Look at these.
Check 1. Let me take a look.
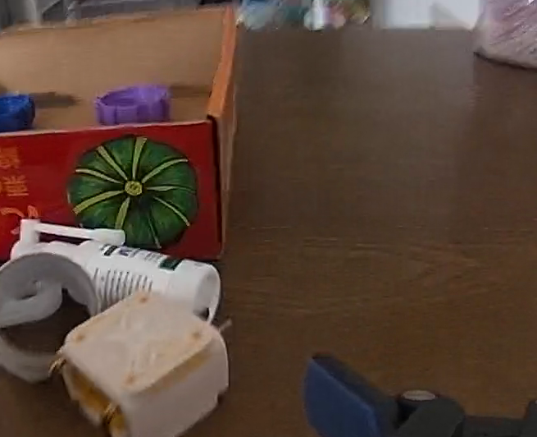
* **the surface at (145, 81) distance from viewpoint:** 46.5 centimeters
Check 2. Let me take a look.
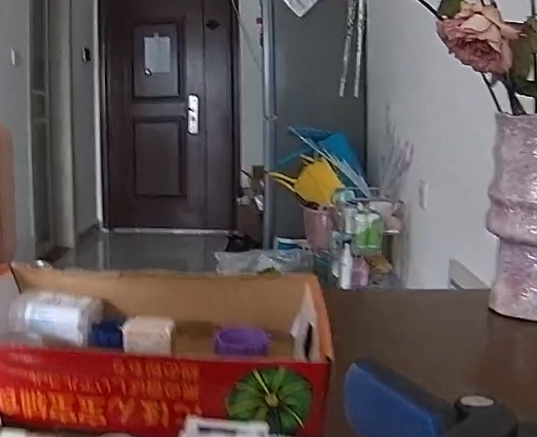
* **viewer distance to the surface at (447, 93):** 178.0 centimeters
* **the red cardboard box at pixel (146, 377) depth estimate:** 39.4 centimeters
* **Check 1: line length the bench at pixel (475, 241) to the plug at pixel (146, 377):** 18.6 centimeters
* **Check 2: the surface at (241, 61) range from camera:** 484.8 centimeters
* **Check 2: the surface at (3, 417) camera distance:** 40.3 centimeters
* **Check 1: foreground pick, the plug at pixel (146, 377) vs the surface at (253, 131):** The plug at pixel (146, 377)
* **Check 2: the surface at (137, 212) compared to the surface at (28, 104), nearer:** The surface at (28, 104)
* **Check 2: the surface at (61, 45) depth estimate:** 413.2 centimeters
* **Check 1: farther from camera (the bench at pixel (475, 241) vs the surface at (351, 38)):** The surface at (351, 38)
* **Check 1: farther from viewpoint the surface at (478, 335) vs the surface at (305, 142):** The surface at (305, 142)
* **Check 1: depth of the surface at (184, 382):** 18.9 centimeters
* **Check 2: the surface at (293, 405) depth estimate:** 39.7 centimeters
